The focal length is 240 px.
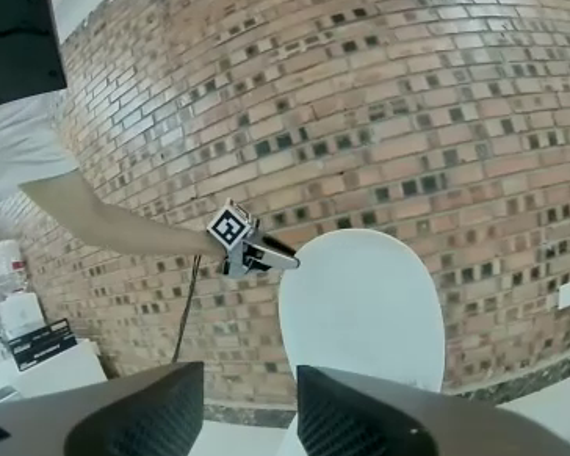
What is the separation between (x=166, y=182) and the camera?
86.0cm

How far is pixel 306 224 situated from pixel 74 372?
141.2 centimetres

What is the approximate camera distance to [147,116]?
85.3 cm

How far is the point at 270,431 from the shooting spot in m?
0.84

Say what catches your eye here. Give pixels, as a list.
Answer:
- lid [365, 309]

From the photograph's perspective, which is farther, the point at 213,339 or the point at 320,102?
the point at 213,339

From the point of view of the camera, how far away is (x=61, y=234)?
106.2 centimetres

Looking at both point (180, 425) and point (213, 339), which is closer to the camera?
point (180, 425)

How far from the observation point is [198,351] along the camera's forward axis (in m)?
0.91

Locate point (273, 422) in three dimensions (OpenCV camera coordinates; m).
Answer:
(-0.025, 0.852, 0.845)

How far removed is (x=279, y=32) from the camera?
0.72 meters

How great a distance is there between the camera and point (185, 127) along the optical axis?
2.693 ft

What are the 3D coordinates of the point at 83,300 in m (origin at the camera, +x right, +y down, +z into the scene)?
(-1.205, 0.424, 1.069)

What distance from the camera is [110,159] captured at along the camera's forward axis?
0.92m

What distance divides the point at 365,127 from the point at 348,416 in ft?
2.52

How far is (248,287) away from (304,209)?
34.5 cm

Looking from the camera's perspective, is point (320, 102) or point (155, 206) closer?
point (320, 102)

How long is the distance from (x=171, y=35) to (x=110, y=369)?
6.155 ft
